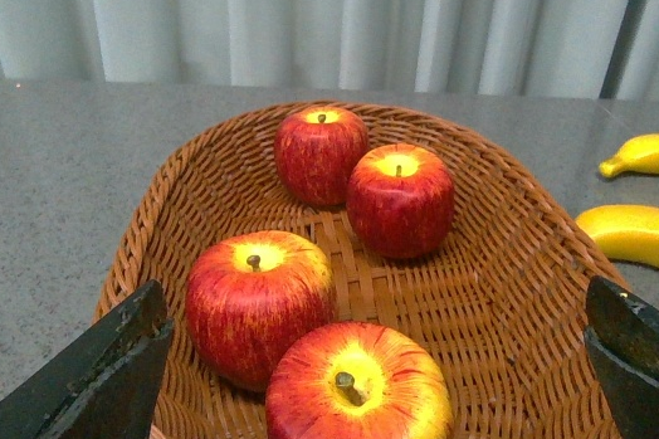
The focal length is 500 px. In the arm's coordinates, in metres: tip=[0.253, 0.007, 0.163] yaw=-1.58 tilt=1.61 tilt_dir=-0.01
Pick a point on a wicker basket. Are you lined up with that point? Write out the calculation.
Wicker basket: pixel (512, 287)
Going straight down, the gripper lands: below the picture
Gap right in the picture ≈ 0.106 m
Gap up in the picture ≈ 0.147 m
Picture right, in the arm's axes = (cos(yaw), sin(yaw)) = (cos(-1.58), sin(-1.58)) = (-0.009, -1.000)
Picture up, in the arm's axes = (-sin(yaw), cos(yaw)) = (1.000, -0.009)
Move = gap right × picture right + gap up × picture up = 0.106 × (-0.009, -1.000) + 0.147 × (1.000, -0.009) = (0.146, -0.107) m
New position = tip + move = (0.253, 0.007) + (0.146, -0.107) = (0.399, -0.100) m
Length of the move = √(0.146² + (-0.107)²) = 0.181 m
Lined up (within 0.02 m)? 0.181 ≥ 0.02, so no
